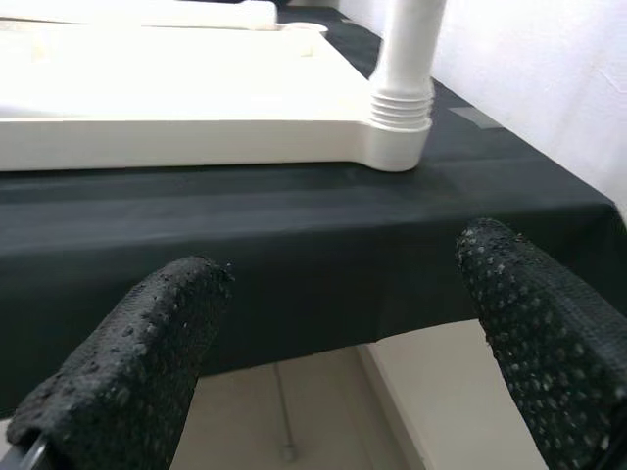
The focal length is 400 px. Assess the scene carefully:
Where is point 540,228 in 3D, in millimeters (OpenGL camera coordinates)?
(161, 4, -291)

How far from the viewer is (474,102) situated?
0.51 metres

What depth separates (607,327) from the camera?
0.06 meters

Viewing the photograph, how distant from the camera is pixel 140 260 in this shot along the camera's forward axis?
0.21 metres

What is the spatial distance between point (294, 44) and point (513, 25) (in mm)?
259

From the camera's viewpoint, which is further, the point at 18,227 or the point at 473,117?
the point at 473,117

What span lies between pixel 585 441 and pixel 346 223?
0.618ft

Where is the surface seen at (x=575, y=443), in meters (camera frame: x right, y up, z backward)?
(0.040, -0.033, -0.063)

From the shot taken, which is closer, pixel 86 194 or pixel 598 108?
pixel 86 194

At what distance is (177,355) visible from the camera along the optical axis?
7.3cm

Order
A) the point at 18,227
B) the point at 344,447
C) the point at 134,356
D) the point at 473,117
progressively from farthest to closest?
the point at 344,447, the point at 473,117, the point at 18,227, the point at 134,356

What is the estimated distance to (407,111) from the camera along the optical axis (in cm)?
28.0

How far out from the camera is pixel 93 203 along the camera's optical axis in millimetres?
241

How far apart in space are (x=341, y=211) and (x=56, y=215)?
168 millimetres

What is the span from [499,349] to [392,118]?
228 mm

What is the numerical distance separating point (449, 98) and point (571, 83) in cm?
12.9

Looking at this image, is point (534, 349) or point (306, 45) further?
point (306, 45)

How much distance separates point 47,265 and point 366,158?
0.696 ft

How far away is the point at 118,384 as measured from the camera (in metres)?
0.06

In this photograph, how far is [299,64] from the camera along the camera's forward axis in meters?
0.50

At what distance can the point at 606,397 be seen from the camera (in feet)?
0.19

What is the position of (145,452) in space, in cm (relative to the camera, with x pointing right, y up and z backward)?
(-2.8, -3.5, -6.4)

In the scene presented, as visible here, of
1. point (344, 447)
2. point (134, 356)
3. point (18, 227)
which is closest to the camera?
point (134, 356)
